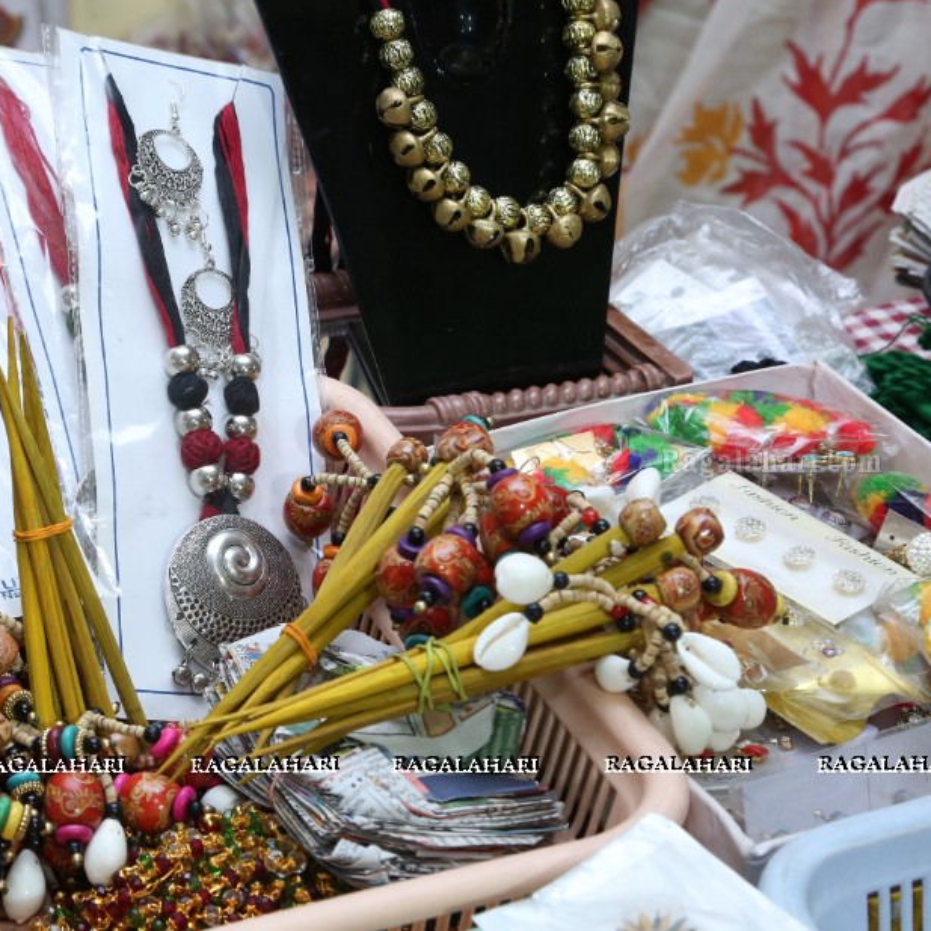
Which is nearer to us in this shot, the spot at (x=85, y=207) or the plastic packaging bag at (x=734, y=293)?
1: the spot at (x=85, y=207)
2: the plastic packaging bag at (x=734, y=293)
1
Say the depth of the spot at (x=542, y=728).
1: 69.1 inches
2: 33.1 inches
2
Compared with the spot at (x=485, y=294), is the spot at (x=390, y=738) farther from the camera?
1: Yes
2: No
2
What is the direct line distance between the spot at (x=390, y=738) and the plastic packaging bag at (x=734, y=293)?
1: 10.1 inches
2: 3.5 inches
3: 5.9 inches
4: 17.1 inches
4
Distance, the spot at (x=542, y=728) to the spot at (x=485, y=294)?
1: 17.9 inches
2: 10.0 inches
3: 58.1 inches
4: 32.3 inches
2
